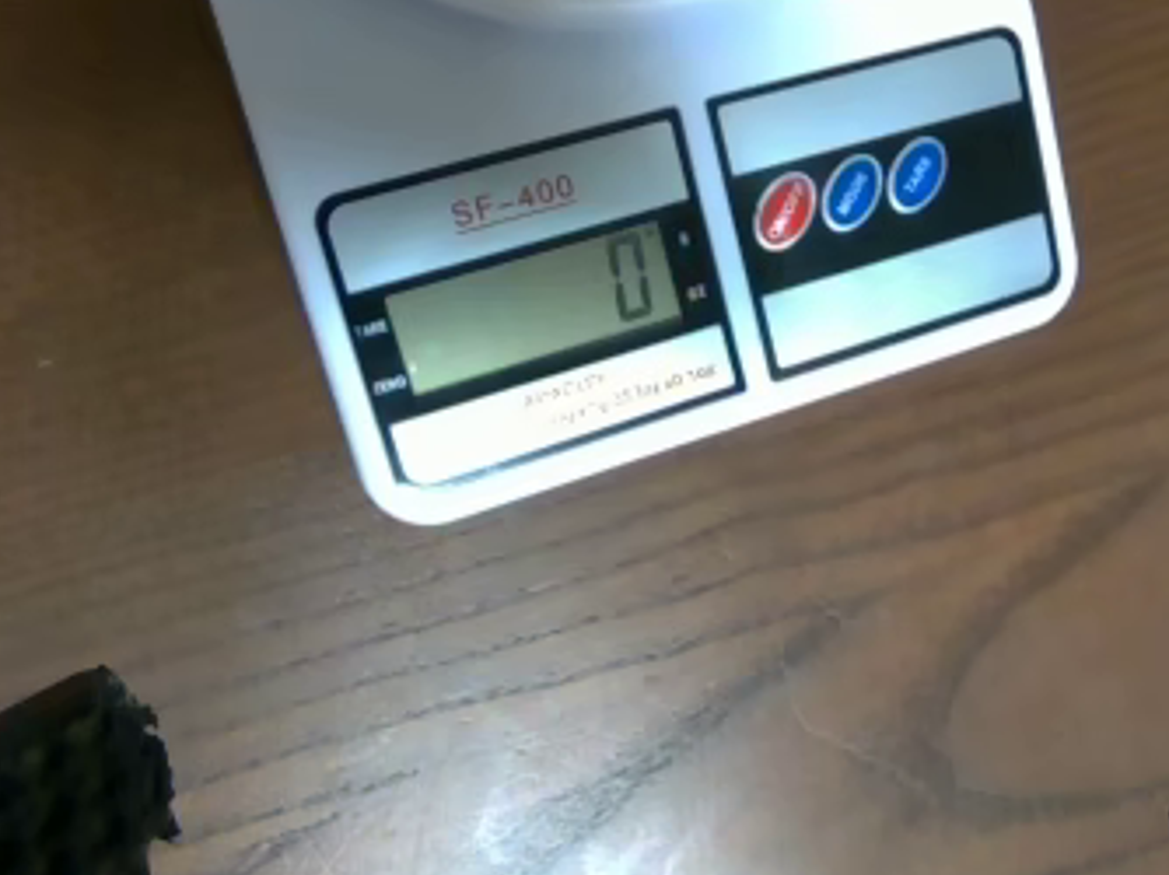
1. Which side of the red button at (x=792, y=197) would I tap, left or right as seen in the image, to move it farther from the display?
left
2. Measuring each object's horizontal distance from the right edge of the image, which is closer, the display or the red button at (x=792, y=197)?
the red button
